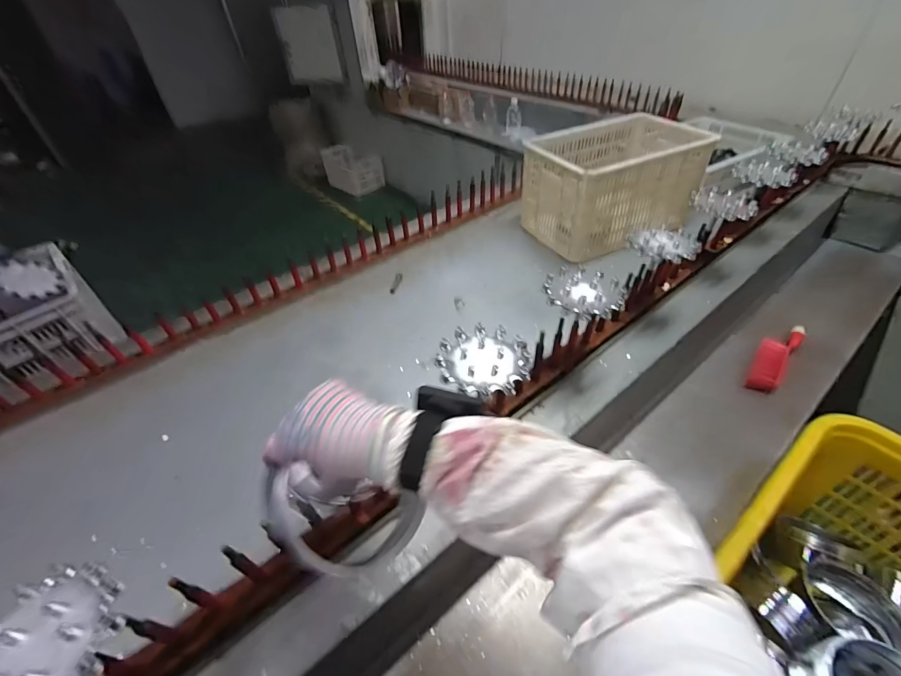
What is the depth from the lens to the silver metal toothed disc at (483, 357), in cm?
62.8
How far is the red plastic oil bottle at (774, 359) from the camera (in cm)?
102.5
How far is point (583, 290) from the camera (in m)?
0.729
